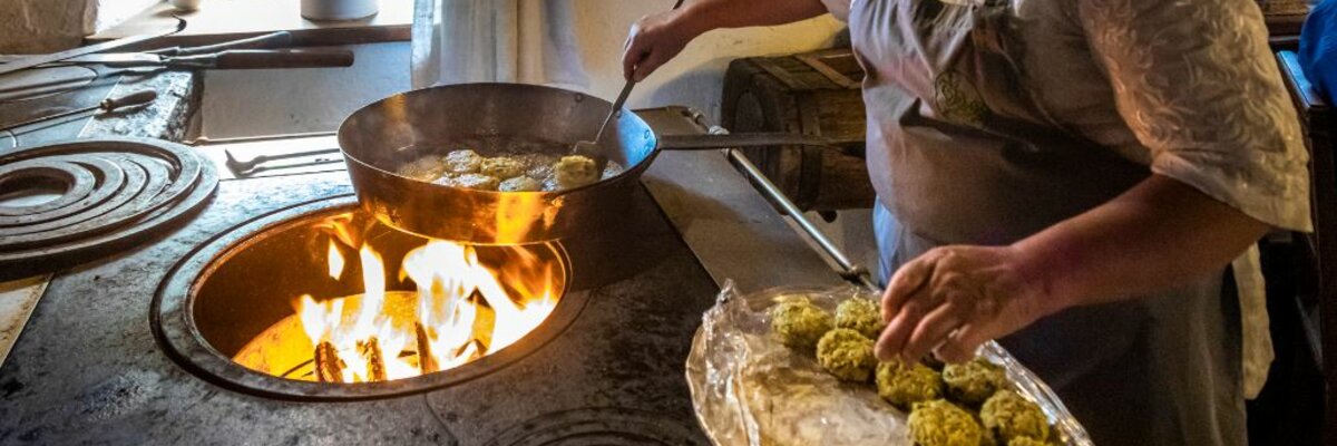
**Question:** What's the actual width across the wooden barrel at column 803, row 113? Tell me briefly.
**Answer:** 23 cm or so.

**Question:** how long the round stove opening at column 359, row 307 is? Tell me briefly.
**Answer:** About 42 cm.

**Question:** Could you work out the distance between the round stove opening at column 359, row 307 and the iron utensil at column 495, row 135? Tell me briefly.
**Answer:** ~24 cm

